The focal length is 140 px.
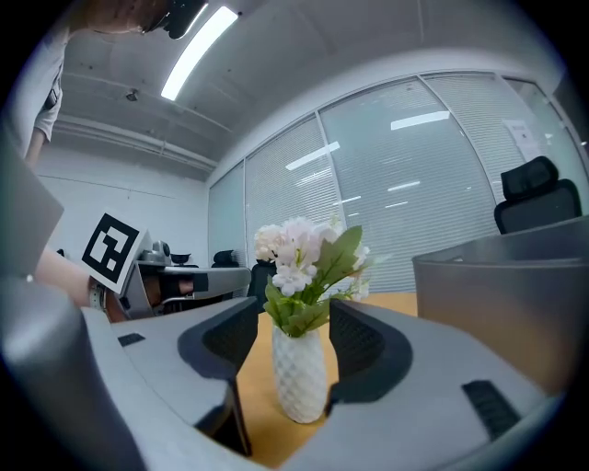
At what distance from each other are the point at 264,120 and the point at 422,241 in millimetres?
2197

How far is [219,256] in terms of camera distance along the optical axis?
1.61 m

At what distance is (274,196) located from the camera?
4.431 feet

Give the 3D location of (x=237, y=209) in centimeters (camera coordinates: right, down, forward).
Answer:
(-74.5, -30.4, 168.9)

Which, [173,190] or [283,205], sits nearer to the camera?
[283,205]

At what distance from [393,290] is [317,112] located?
166.1cm

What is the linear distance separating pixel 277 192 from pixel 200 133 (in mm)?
2230

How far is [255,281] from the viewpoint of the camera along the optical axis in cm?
115.0

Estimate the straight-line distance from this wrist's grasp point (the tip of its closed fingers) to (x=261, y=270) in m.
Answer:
1.12

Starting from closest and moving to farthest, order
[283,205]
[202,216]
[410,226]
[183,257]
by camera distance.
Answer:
[410,226] < [283,205] < [183,257] < [202,216]

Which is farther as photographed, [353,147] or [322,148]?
[322,148]

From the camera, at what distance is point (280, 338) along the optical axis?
14.0 cm

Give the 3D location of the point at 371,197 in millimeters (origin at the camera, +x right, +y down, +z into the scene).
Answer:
(512, -243, 864)

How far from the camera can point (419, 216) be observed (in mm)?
689

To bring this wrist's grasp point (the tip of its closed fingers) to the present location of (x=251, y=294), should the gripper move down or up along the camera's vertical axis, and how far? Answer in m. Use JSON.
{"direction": "down", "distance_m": 0.472}

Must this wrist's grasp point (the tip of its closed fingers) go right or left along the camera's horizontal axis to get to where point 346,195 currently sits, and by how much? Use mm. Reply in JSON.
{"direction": "right", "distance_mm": 374}

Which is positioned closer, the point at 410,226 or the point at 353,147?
the point at 410,226

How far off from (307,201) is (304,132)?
0.76 metres

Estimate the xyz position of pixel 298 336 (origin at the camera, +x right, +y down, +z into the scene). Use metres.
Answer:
(0.003, 0.117, 0.136)

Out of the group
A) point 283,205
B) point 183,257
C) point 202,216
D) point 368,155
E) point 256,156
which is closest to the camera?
point 368,155

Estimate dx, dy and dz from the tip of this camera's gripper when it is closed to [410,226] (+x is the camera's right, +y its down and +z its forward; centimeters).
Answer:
(71.6, -9.2, 61.0)

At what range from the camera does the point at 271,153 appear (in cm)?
144.6

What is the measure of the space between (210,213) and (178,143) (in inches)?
62.20

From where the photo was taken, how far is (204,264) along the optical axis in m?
2.12

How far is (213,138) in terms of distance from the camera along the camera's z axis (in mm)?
2203

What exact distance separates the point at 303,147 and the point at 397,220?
102.9 centimetres

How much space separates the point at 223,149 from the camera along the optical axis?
2180 mm
